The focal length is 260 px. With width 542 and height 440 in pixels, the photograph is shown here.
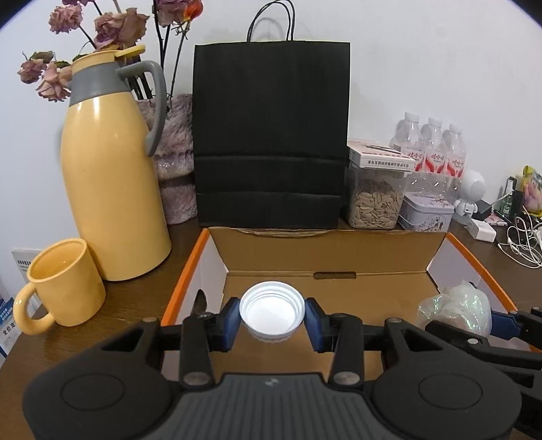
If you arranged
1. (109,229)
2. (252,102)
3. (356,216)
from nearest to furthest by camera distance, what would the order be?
(109,229) < (252,102) < (356,216)

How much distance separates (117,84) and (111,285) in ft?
0.887

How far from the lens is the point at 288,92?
0.360 meters

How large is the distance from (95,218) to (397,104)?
573 mm

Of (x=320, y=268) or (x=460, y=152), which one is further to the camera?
(x=460, y=152)

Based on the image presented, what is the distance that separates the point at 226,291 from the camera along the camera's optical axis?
29.6 centimetres

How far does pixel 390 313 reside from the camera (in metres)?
0.259

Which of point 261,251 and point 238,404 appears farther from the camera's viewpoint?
point 261,251

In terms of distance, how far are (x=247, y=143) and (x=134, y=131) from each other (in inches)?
7.20

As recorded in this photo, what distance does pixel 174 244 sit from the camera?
15.67 inches

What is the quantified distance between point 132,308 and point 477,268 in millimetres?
421

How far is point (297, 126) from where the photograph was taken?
0.381 m

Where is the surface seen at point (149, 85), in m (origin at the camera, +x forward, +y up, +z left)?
(0.389, 0.258, 0.225)

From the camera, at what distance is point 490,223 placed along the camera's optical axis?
0.481 m

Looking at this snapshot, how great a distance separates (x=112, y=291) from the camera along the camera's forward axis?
289 millimetres

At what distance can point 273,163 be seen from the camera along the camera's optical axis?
409mm

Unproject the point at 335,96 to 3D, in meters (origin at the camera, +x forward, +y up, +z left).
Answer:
(0.351, 0.192, -0.098)

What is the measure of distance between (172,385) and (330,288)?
0.270m

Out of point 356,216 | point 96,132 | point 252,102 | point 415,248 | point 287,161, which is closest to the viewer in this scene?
point 96,132

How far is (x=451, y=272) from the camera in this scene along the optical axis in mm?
267

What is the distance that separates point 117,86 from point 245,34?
0.945ft

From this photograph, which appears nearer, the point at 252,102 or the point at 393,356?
the point at 393,356

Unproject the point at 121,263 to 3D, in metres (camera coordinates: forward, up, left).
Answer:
(0.296, -0.055, 0.200)
